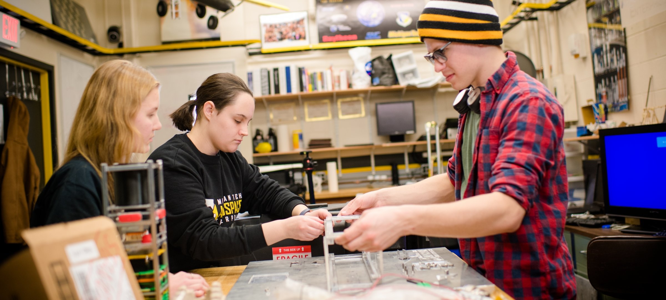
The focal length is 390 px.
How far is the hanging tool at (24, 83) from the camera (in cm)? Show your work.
Edge pixels: (22, 68), (25, 99)
Physical size across the view ≈ 28.8 cm
Size in pixels = √((25 − 22)² + (99 − 68)²) = 31 px
Distance = focal length × physical size ÷ size in pixels = 390 × 28.8 ÷ 31 = 362.3 cm
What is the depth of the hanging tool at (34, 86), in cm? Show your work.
Edge pixels: (31, 72), (35, 100)
Physical size across the view ≈ 27.6 cm
Size in pixels = √((35 − 31)² + (100 − 72)²) = 28 px
Distance = focal length × physical size ÷ size in pixels = 390 × 27.6 ÷ 28 = 384.4 cm
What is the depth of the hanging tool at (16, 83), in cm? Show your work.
Edge pixels: (13, 64), (17, 97)
Physical size across the view ≈ 29.9 cm
Size in pixels = √((17 − 13)² + (97 − 64)²) = 33 px
Distance = focal length × physical size ÷ size in pixels = 390 × 29.9 ÷ 33 = 353.4 cm
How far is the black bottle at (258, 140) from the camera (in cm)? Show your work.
Edge pixels: (261, 130), (253, 152)
Physical size across the view ≈ 28.7 cm
Size in pixels = √((261 − 253)² + (152 − 130)²) = 23 px
Distance = focal length × physical size ÷ size in pixels = 390 × 28.7 ÷ 23 = 486.7 cm
